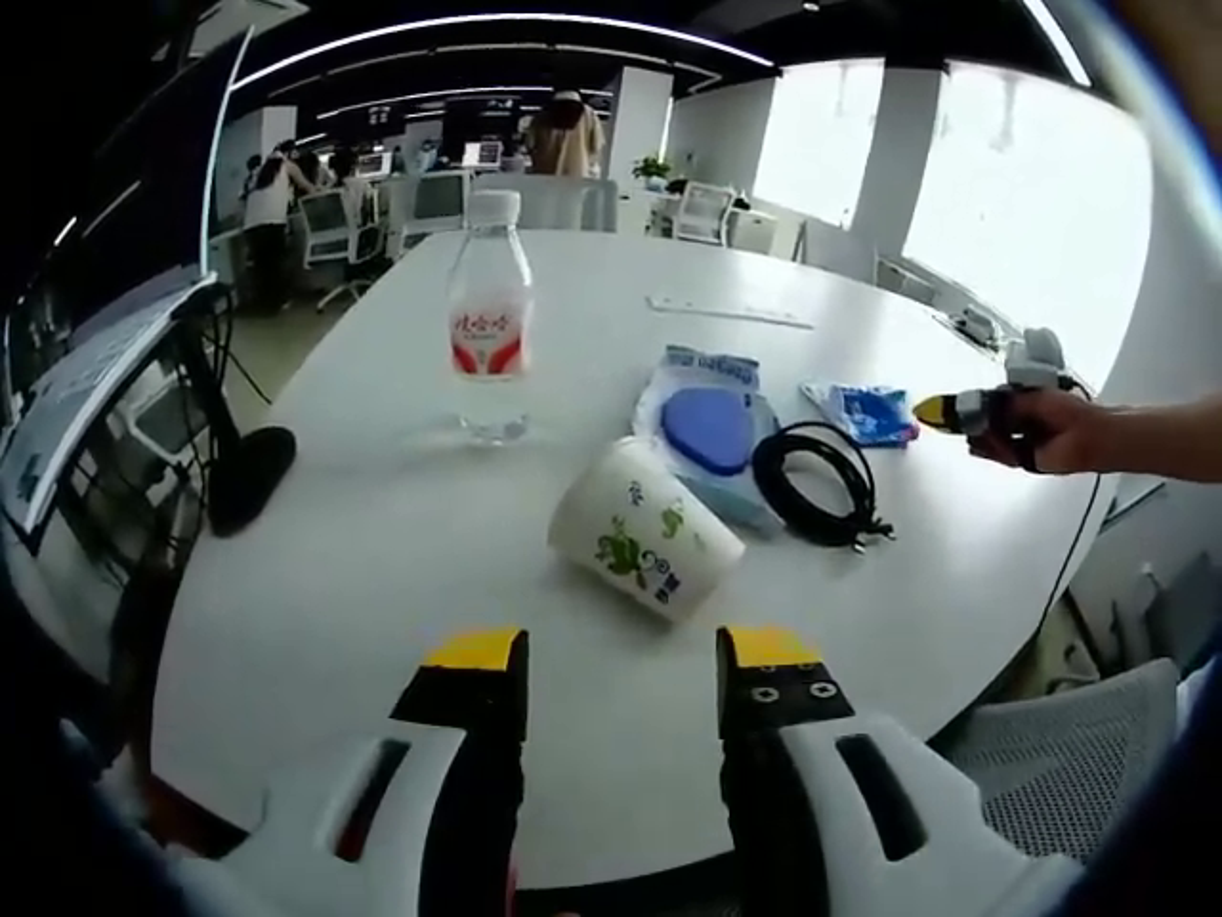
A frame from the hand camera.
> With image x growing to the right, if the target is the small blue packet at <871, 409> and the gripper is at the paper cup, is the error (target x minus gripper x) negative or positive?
positive
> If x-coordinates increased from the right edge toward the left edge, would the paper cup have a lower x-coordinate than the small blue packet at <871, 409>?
no
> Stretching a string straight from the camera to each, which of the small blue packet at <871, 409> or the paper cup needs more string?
the small blue packet
